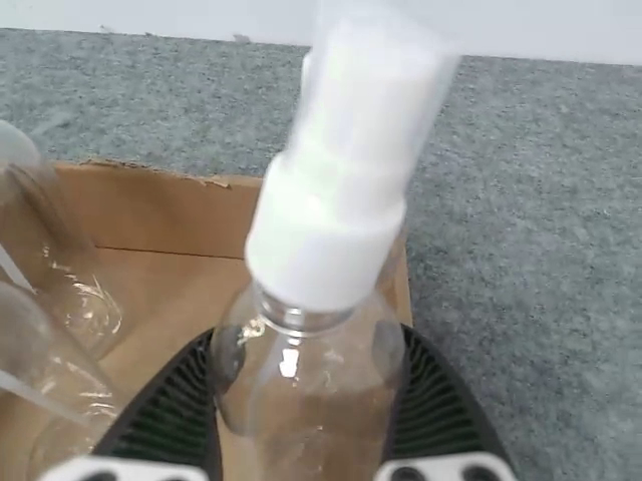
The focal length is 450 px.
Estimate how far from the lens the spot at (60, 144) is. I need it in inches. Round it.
10 in, roughly.

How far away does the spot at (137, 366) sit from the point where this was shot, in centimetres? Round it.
About 19 cm.

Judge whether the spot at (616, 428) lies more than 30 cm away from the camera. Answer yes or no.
No

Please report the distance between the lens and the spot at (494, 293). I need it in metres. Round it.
Close to 0.21 m.

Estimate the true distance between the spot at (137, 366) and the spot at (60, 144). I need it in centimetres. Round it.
Estimated: 16 cm.

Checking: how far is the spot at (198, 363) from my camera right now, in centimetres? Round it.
I'd estimate 10 cm.

